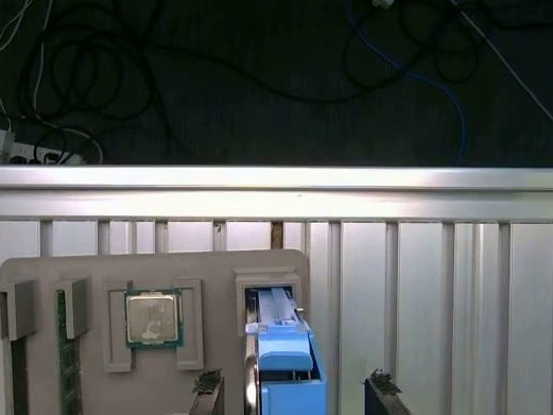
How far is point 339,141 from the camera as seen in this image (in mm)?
1112

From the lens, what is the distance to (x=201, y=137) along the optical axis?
1.090 meters

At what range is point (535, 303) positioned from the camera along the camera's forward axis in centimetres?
29.8

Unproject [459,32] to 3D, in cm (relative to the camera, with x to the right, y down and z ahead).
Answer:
(47.9, -45.9, 114.3)

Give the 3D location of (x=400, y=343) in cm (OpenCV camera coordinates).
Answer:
(8.6, 9.5, 29.1)

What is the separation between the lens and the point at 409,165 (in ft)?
3.685

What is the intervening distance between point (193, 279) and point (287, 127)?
877mm

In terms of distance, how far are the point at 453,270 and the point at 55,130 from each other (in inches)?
42.41

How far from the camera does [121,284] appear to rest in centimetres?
26.3

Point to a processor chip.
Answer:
[151,320]

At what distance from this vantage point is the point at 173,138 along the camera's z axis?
108.7cm

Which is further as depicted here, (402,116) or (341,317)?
(402,116)

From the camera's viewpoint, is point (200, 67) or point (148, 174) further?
point (200, 67)

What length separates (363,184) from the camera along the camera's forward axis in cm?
29.3

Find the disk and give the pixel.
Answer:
[292, 394]

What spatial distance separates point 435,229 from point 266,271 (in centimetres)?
12.1

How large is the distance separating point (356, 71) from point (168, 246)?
96.3 centimetres

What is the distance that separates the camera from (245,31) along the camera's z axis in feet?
3.633

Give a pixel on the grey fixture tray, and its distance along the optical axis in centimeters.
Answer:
[204,271], 27.8 centimeters
